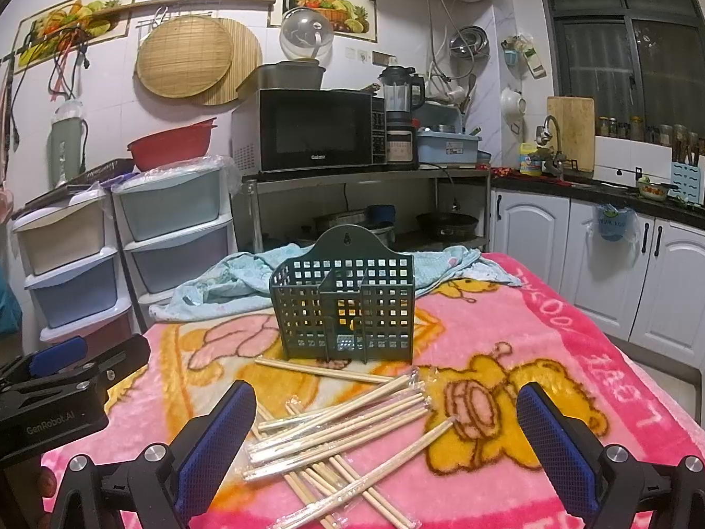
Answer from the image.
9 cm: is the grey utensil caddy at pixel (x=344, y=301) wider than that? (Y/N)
Y
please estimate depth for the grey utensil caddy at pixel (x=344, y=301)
Roughly 38.6 cm
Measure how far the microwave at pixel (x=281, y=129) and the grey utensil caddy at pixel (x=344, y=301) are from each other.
Roughly 69.0 cm
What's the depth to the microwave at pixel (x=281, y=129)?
Roughly 80.2 cm
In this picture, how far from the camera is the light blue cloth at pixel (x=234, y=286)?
Roughly 58.3 cm
